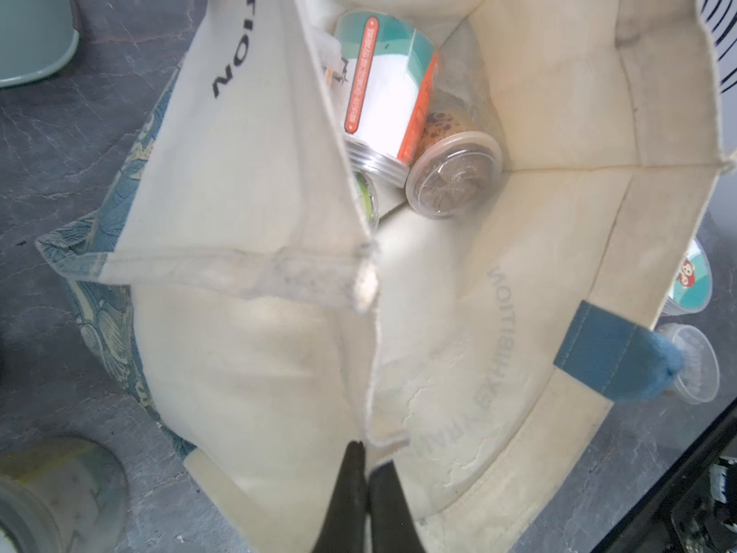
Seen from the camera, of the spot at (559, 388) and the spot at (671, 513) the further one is the spot at (671, 513).
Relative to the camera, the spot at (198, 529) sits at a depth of 8 inches.
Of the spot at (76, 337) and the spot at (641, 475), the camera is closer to the spot at (76, 337).
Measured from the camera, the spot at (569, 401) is 7 inches away.
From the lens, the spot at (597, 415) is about 6 inches away.
